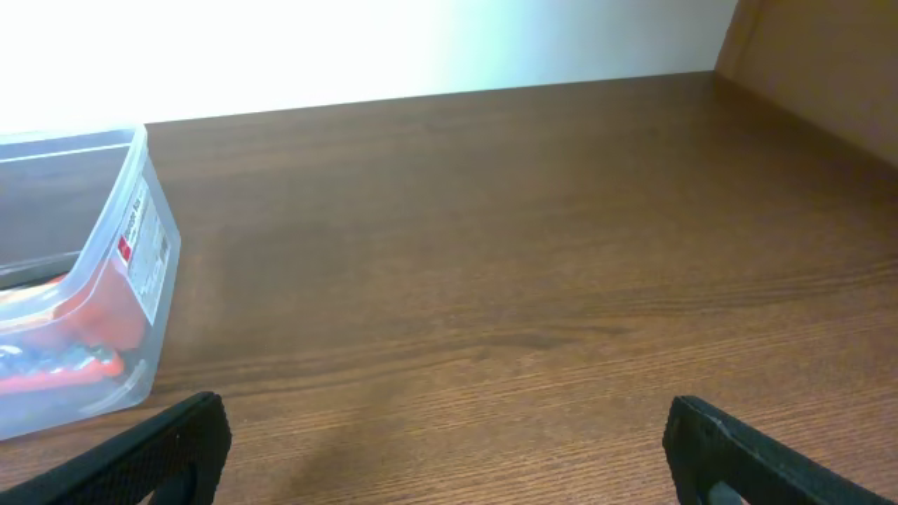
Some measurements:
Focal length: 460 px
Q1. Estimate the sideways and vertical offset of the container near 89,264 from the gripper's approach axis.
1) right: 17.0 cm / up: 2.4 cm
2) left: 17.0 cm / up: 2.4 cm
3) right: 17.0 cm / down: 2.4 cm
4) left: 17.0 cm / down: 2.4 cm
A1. 4)

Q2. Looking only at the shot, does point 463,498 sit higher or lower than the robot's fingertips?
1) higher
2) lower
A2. 2)

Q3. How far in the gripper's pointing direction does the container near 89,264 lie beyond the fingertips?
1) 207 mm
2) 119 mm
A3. 2)

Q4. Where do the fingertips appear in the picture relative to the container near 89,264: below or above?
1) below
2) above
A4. 1)

